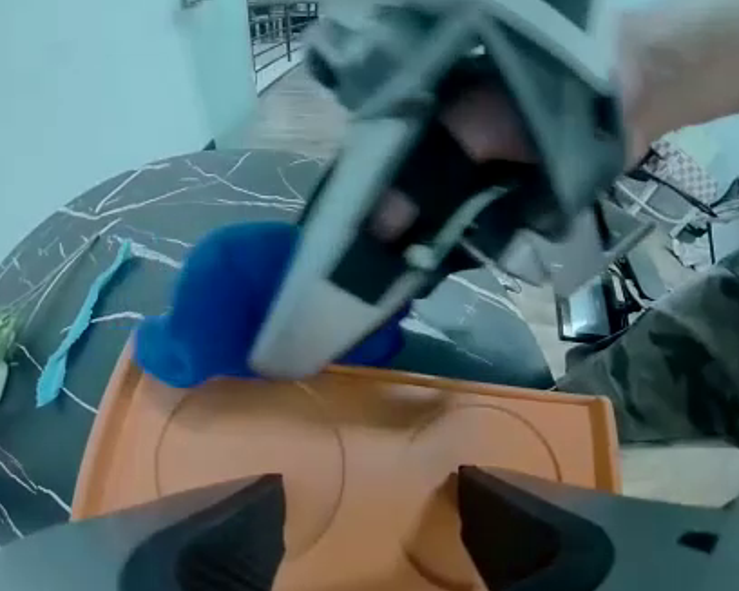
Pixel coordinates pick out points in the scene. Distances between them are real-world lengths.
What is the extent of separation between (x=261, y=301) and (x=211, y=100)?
2.076 meters

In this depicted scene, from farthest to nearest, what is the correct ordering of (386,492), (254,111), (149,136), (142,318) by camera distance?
(254,111) → (149,136) → (142,318) → (386,492)

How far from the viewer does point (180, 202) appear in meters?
0.290

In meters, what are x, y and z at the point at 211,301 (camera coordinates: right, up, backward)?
(-0.053, -0.001, -0.084)

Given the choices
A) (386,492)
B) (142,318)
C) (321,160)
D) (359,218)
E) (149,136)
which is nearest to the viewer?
(359,218)

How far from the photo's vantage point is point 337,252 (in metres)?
0.067

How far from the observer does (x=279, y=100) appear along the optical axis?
2367 millimetres

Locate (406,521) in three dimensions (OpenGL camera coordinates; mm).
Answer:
(15, -86, -83)

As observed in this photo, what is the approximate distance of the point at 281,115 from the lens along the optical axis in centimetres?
214.7

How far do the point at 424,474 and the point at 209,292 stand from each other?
0.339 feet

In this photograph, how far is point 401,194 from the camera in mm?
66

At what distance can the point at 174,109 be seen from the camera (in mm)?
1167

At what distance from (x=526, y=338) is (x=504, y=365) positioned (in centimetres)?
4.0

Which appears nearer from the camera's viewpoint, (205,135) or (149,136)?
(149,136)

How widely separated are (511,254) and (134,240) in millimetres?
353

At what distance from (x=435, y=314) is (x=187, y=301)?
186mm

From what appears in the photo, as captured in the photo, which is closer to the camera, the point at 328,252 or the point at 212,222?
the point at 328,252

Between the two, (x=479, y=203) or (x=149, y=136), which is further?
(x=149, y=136)

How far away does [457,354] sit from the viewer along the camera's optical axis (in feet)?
0.671

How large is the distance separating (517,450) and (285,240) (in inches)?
4.98

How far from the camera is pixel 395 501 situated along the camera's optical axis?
0.087 meters

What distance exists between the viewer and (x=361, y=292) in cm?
7.4

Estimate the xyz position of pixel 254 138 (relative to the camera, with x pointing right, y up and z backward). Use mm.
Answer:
(-848, 1199, -1865)
